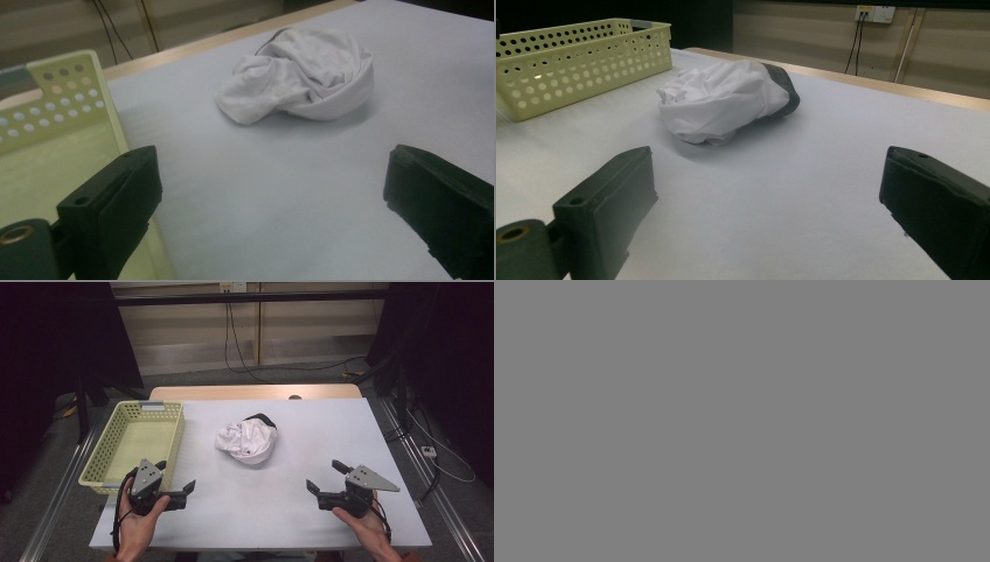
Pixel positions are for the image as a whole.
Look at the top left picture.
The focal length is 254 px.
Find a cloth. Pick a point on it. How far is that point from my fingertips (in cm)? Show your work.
Where the fingertips would meet: pixel (268, 156), depth ≈ 11.4 cm
Cloth: pixel (303, 75), depth ≈ 27.1 cm
Ahead = object depth - fingertip depth = 27.1 - 11.4 = 15.7 cm
Right of the fingertips ≈ 5.1 cm
Down from the fingertips ≈ -7.7 cm
Total distance = √(ahead² + right² + down²) = √(15.7² + 5.1² + (-7.7)²) = 18.2 cm
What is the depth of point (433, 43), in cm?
41.2
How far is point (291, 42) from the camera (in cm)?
30.6
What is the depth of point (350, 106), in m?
0.267
